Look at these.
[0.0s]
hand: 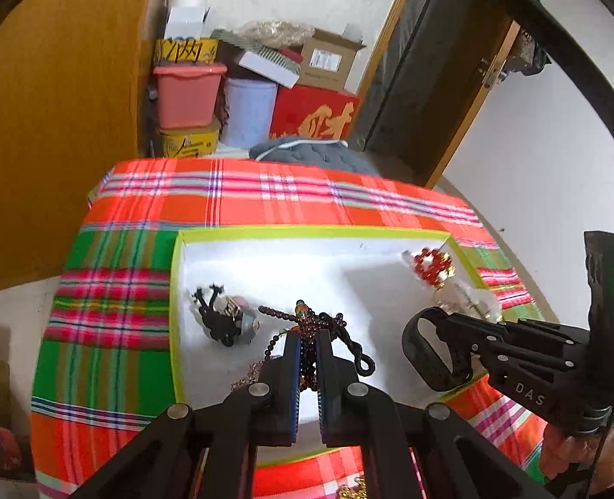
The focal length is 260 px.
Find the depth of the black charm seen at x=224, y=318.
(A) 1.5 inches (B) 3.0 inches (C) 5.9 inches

C

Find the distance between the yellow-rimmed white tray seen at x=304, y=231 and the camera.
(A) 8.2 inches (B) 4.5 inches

A

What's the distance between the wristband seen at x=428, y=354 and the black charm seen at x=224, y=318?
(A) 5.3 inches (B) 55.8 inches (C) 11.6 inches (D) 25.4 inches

A

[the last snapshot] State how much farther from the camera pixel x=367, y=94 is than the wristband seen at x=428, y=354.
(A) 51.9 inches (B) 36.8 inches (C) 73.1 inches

A

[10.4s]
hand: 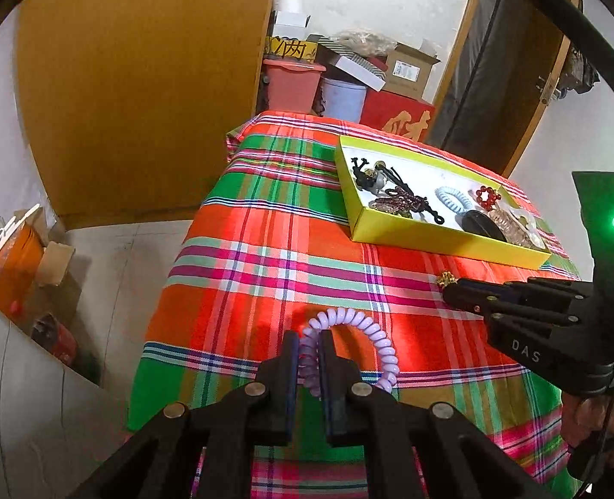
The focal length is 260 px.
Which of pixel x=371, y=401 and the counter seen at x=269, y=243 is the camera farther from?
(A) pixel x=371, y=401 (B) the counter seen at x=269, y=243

B

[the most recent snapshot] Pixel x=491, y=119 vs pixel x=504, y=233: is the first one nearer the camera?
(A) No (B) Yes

A

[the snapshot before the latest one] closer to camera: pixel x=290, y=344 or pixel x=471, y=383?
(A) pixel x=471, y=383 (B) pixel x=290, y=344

B

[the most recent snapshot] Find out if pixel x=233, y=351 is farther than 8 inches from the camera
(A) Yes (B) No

B

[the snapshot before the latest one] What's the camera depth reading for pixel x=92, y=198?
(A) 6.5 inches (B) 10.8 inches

B

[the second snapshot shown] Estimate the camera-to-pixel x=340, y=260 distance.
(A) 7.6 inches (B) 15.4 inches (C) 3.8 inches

A

